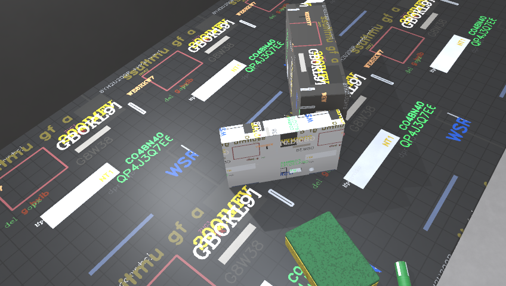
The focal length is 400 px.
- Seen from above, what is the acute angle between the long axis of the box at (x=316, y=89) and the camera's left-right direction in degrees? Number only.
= 88
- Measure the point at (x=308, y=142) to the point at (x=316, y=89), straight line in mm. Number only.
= 73
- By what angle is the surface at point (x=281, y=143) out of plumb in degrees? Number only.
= 0
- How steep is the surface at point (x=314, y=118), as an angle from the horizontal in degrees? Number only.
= 0
